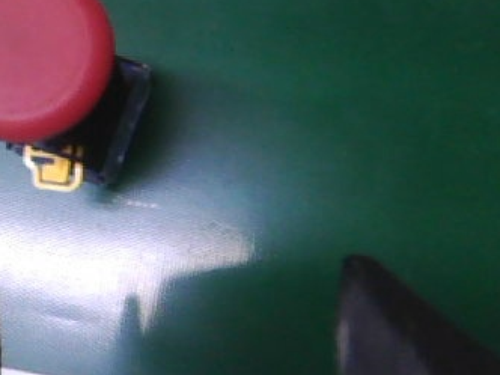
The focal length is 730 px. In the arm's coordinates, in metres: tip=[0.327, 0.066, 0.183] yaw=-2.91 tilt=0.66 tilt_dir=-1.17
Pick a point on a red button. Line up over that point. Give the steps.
Red button: at (23, 50)
Spot straight below the gripper: (218, 328)
Offset right in the picture ~ -0.029 m
Offset up in the picture ~ 0.051 m
Picture right, in the arm's axes = (cos(yaw), sin(yaw)) = (cos(-2.91), sin(-2.91)) = (-0.973, -0.230)
Picture up, in the arm's axes = (-sin(yaw), cos(yaw)) = (0.230, -0.973)
Move = offset right * picture right + offset up * picture up = -0.029 * (-0.973, -0.230) + 0.051 * (0.230, -0.973) = (0.040, -0.043) m
Goal = tip + move = (0.327, 0.066) + (0.040, -0.043) = (0.367, 0.023) m
Distance to move = sqrt(0.040**2 + (-0.043)**2) = 0.059 m
Lined up before the move (within 0.02 m)? 0.059 >= 0.02, so no
